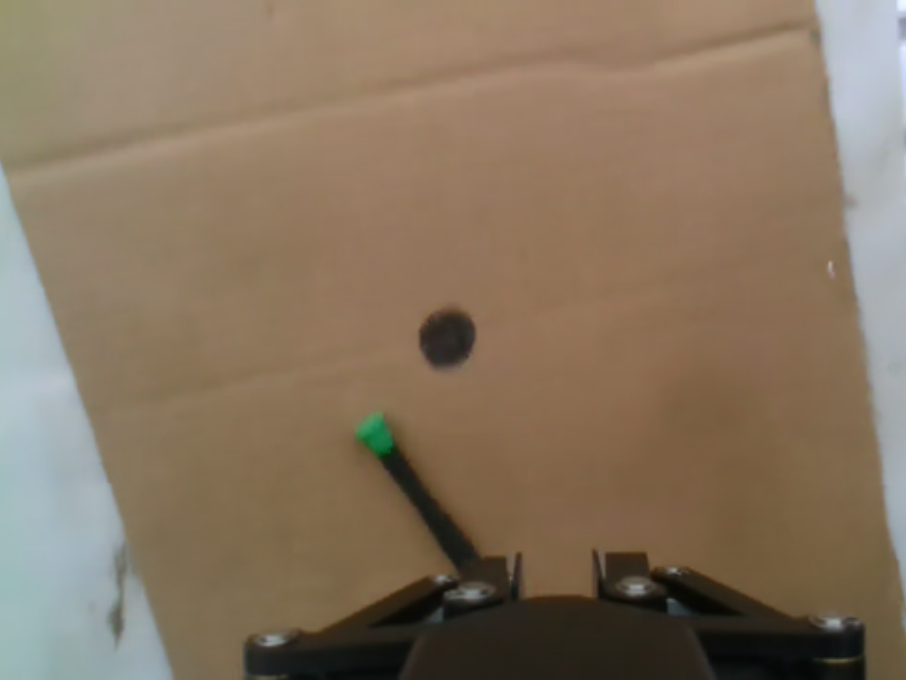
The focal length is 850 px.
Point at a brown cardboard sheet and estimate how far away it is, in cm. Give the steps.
Location: (310, 169)
Endpoints: (65, 340), (860, 337)
Span in the image = √((860 − 65)² + (340 − 337)²) = 795 px
Real span ≈ 29.5 cm
Depth = focal length × real span / span in the image = 850 × 29.5 / 795 = 31.5 cm
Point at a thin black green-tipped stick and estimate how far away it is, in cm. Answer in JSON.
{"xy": [372, 433], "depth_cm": 31.5}
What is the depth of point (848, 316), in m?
0.33
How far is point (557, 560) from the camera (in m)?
0.34
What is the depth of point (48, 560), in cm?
32.5
